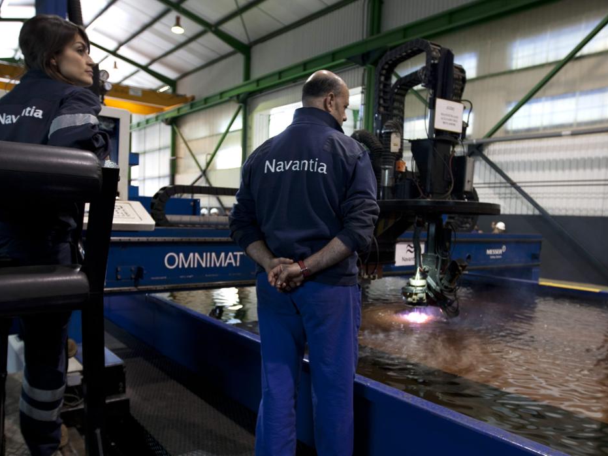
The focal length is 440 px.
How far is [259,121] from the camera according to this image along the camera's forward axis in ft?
42.0

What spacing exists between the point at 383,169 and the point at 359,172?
1.65 m

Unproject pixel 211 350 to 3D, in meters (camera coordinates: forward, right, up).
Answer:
(2.35, -0.49, -0.65)

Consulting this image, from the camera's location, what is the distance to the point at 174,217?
11.1ft

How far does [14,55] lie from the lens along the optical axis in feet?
50.0

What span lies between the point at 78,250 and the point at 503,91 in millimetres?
8358

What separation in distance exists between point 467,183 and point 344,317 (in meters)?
1.97

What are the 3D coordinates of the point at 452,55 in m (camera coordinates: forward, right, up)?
(3.06, 1.01, 1.18)

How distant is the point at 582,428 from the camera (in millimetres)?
1793

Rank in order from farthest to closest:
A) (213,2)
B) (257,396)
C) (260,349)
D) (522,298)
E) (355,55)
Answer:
(213,2), (355,55), (522,298), (257,396), (260,349)

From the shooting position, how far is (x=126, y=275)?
87.3 inches

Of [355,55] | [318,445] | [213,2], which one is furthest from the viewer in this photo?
[213,2]

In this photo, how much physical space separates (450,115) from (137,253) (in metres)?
2.18

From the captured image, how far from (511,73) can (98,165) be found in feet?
28.2

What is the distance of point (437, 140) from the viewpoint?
9.78 feet

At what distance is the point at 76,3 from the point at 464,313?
351 cm

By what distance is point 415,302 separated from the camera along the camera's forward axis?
118 inches

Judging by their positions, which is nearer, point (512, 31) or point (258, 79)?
point (512, 31)

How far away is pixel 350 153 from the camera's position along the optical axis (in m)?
1.54

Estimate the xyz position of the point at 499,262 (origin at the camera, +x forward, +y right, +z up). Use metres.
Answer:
(4.43, 1.92, -0.34)

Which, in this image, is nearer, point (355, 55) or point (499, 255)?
point (499, 255)

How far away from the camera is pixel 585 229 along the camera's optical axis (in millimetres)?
7197

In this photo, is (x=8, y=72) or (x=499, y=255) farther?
(x=8, y=72)
